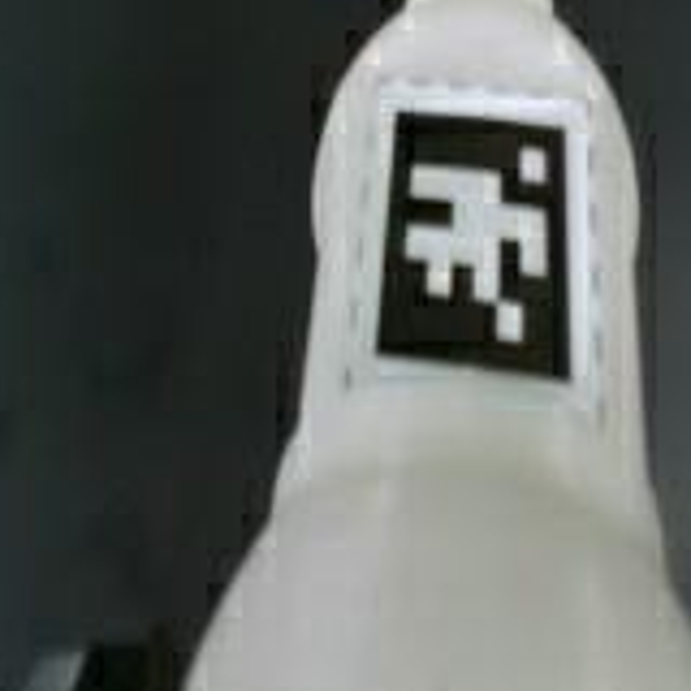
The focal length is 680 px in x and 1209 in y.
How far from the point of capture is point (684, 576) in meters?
0.22

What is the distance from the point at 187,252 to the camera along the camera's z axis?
0.700 ft

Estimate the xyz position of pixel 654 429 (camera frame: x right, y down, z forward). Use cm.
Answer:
(10.2, 1.6, 22.1)

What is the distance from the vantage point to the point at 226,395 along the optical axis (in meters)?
0.21

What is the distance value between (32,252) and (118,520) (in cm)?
5.2

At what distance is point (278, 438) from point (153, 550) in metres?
0.04

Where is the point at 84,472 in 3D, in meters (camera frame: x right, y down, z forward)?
(-0.077, 0.021, 0.209)

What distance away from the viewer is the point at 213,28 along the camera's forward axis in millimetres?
217

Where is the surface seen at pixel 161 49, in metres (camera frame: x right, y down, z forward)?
(-0.057, -0.052, 0.215)

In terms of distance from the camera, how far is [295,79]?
0.22 m

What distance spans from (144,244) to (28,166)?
0.04m

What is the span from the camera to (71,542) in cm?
20.8

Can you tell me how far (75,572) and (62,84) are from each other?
0.271 feet

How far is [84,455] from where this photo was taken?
0.21m

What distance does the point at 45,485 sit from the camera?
208 mm

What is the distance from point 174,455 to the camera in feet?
0.69

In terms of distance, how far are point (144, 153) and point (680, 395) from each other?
17.8 cm

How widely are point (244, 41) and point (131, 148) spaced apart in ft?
0.13
